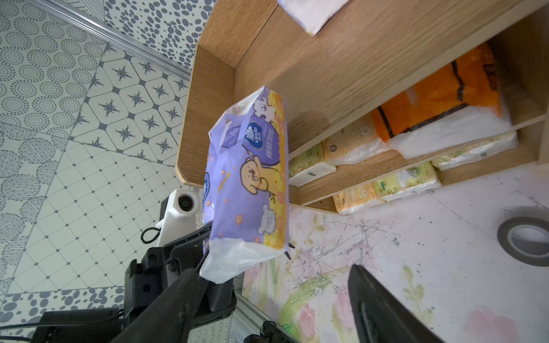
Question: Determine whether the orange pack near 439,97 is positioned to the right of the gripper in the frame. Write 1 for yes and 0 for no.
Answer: 1

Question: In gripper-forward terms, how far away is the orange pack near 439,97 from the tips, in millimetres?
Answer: 122

